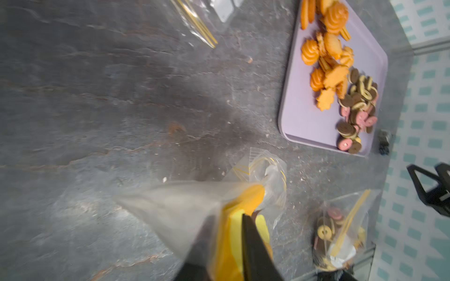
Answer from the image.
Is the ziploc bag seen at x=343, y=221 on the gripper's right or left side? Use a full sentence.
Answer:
To line up with the ziploc bag seen at x=343, y=221, the gripper must shift right.
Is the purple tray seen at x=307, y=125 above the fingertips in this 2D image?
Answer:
Yes.
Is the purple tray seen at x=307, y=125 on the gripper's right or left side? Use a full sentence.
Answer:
To line up with the purple tray seen at x=307, y=125, the gripper must shift right.
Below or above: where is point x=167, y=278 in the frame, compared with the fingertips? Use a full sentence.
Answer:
Point x=167, y=278 appears below the fingertips in the frame.
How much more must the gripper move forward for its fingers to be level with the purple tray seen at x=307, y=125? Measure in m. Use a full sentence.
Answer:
Along the tool axis, the purple tray seen at x=307, y=125 sits beyond the tool tip by 0.22 m.
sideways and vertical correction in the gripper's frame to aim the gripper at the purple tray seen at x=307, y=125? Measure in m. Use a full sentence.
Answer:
The in-plane displacement from the gripper axis to the purple tray seen at x=307, y=125 amounts to 0.16 m right and 0.03 m down.
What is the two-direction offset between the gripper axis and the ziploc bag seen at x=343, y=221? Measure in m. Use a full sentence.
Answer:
To center the ziploc bag seen at x=343, y=221 on the tool axis, the gripper moves 0.23 m right and 0.19 m down.
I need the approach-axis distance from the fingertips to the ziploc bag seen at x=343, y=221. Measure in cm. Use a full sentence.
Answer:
The approach depth from the fingertips to the ziploc bag seen at x=343, y=221 is about 14 cm.
